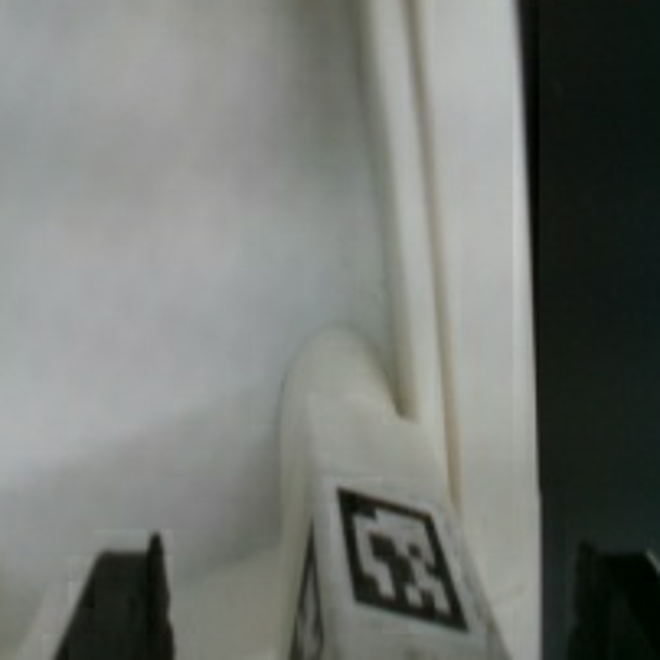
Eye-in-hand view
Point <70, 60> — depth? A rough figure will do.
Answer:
12 centimetres
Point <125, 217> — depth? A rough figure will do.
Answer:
13 centimetres
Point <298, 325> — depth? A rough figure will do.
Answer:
14 centimetres
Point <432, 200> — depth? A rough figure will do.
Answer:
11 centimetres
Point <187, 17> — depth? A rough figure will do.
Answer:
12 centimetres
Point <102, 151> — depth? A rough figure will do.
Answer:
13 centimetres
